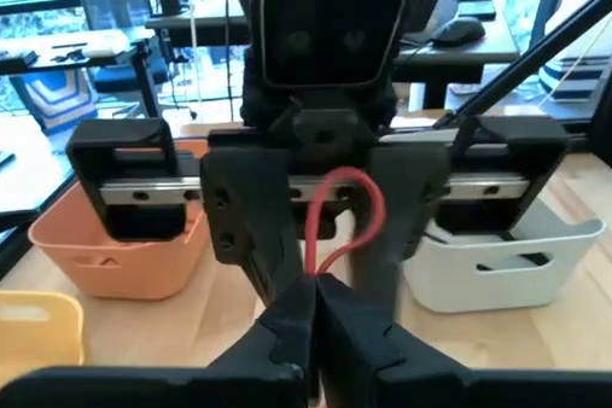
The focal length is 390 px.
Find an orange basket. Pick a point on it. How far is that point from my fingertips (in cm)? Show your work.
Where the fingertips would meet: pixel (316, 289), depth ≈ 11.0 cm
Orange basket: pixel (114, 269), depth ≈ 33.9 cm
Forward = object depth - fingertip depth = 33.9 - 11.0 = 22.9 cm
Right of the fingertips ≈ -15.4 cm
Down from the fingertips ≈ 2.3 cm
Straight-line distance = √(forward² + right² + down²) = √(22.9² + (-15.4)² + 2.3²) = 27.7 cm
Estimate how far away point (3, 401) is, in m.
0.04
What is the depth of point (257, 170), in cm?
13.1
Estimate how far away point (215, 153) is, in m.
0.13
